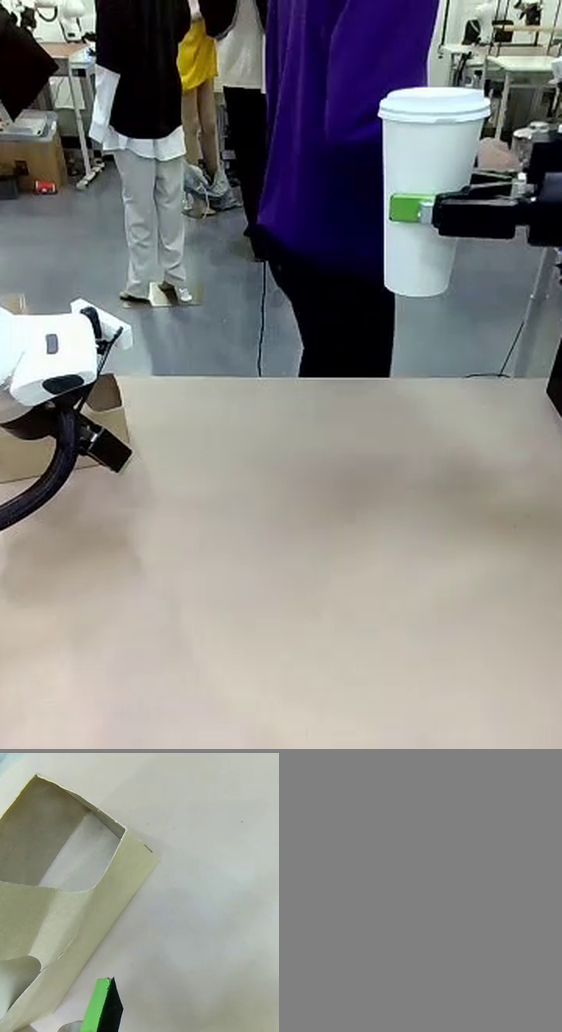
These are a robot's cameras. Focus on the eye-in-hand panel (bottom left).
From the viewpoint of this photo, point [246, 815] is 233 mm away.
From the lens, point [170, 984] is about 238 mm away.
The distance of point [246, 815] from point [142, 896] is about 112 mm.
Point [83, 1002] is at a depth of 261 mm.
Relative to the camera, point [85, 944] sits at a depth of 232 mm.
